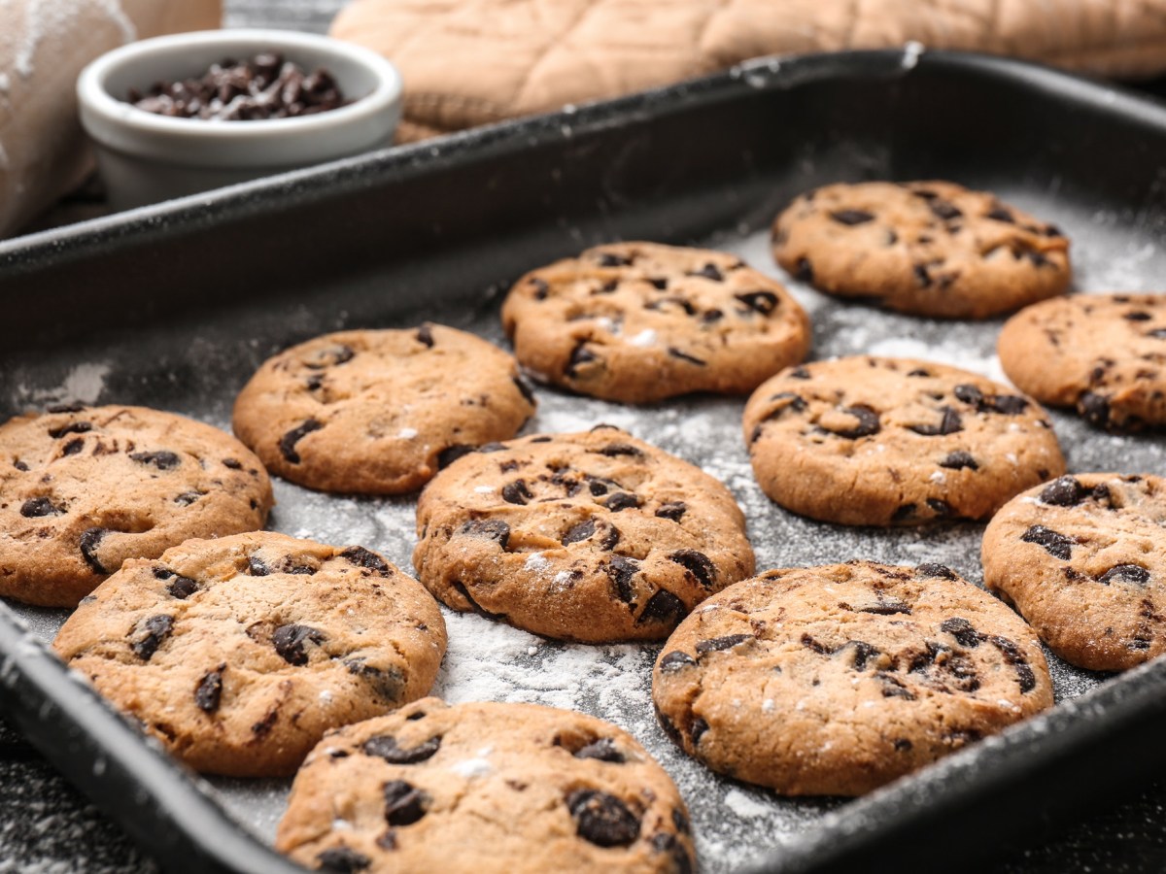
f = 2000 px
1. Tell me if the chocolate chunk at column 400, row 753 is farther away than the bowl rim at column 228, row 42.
no
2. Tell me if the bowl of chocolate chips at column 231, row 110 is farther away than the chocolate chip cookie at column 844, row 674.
yes
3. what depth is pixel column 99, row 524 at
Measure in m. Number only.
0.428
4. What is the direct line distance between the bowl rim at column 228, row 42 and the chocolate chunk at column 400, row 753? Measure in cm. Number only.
26.8
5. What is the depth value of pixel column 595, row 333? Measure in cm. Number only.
50.0
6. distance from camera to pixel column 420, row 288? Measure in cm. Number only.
52.5
